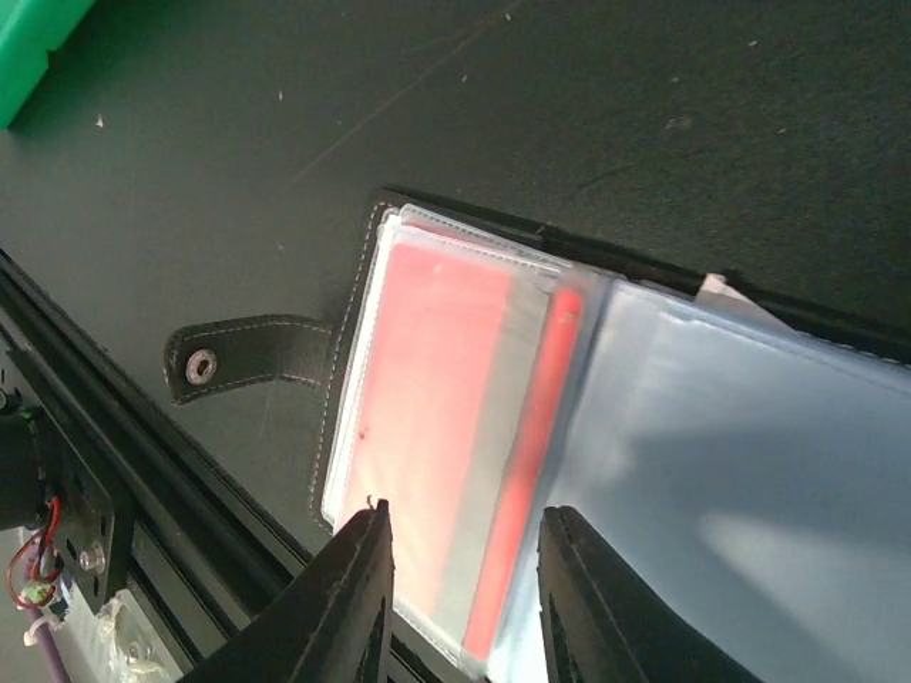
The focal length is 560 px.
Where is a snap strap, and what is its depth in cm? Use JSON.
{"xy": [201, 367], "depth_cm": 14.5}
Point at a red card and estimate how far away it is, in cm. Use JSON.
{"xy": [429, 386], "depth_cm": 13.4}
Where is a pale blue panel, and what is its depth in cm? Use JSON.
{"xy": [740, 471], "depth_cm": 9.2}
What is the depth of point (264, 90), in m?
0.189
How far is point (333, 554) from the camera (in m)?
0.073
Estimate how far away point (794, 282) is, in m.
0.093
